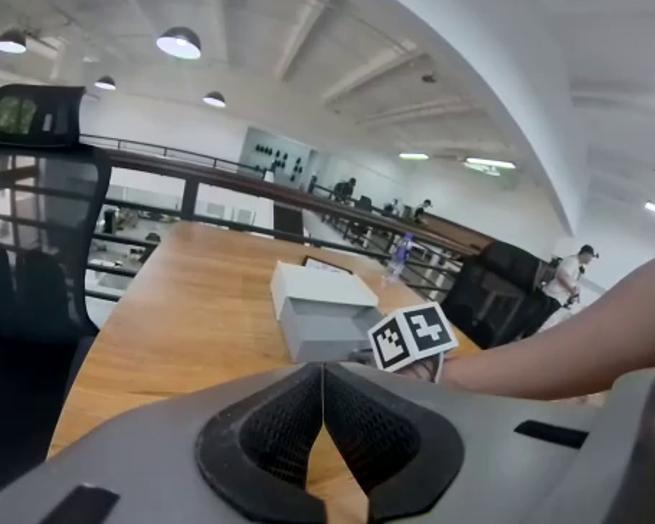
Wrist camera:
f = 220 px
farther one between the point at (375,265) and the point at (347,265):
The point at (375,265)
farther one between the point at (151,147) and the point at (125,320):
The point at (151,147)
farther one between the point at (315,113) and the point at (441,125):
The point at (315,113)
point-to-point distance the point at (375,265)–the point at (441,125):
508 cm
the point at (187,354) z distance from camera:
29 cm
